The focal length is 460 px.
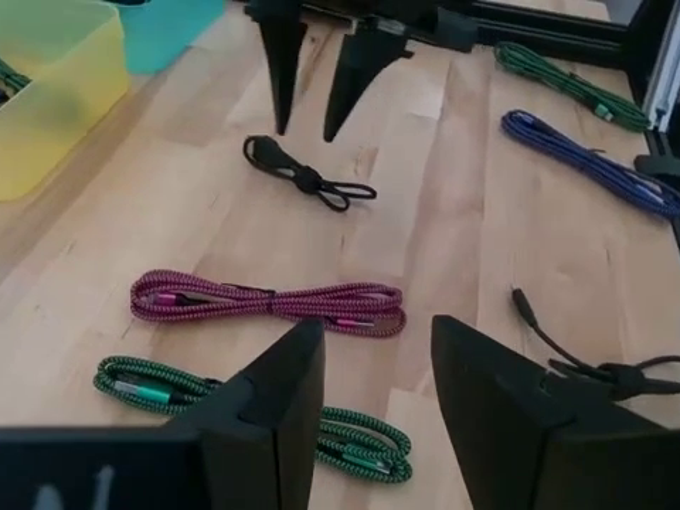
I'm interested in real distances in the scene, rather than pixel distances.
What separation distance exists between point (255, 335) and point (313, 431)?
194 millimetres

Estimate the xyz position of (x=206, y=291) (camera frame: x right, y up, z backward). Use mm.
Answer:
(-81, -22, -278)

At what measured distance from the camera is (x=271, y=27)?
25.9cm

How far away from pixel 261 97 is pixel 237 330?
0.814ft

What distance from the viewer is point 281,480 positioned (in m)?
0.062

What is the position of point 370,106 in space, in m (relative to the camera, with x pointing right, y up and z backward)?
(0.029, 0.139, -0.433)

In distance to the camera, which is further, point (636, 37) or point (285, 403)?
point (636, 37)

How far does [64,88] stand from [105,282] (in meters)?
0.158

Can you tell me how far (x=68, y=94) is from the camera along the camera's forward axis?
345 millimetres

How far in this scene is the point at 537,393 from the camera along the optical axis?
0.068 m

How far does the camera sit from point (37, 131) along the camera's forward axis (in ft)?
1.062

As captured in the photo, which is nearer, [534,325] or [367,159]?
[534,325]

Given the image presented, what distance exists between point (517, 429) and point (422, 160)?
341 mm

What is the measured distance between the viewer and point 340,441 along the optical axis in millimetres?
233

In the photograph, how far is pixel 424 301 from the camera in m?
0.300

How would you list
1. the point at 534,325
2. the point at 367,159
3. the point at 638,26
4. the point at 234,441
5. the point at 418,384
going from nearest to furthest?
the point at 234,441 < the point at 418,384 < the point at 534,325 < the point at 367,159 < the point at 638,26

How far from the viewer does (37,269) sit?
0.294 m
